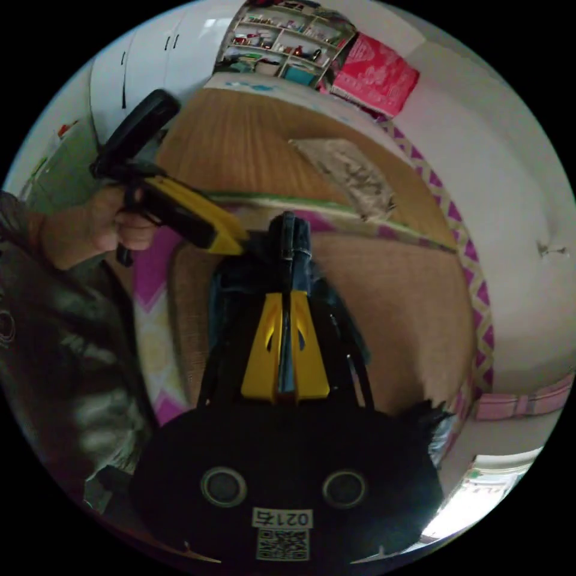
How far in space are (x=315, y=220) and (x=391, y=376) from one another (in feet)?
1.65

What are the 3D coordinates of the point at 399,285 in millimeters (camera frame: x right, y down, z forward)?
(380, -27, 525)

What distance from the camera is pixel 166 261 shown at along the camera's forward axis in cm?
28.8

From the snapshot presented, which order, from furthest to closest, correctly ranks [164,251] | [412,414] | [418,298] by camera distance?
1. [418,298]
2. [412,414]
3. [164,251]

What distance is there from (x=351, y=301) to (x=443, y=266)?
2.753ft

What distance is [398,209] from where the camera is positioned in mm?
672

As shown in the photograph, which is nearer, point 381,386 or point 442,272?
point 381,386

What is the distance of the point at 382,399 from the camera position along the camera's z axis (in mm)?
394

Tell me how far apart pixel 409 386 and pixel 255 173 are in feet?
2.70

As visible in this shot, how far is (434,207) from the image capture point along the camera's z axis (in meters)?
1.04

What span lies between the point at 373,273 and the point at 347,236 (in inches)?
5.44

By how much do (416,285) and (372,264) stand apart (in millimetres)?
270

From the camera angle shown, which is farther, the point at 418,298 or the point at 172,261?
the point at 418,298

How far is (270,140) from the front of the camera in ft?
1.55

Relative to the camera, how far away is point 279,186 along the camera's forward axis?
42.3 cm

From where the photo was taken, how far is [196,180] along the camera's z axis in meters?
0.34

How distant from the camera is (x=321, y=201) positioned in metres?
0.47

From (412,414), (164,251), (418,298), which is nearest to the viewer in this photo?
(164,251)

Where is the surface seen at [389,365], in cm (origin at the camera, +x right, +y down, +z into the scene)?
(29.0, 21.1, 42.9)

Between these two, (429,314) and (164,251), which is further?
(429,314)

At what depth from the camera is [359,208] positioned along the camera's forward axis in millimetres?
511

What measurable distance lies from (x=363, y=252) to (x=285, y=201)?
271 millimetres

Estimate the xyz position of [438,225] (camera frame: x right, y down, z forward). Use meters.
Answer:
(1.088, -0.492, 0.920)
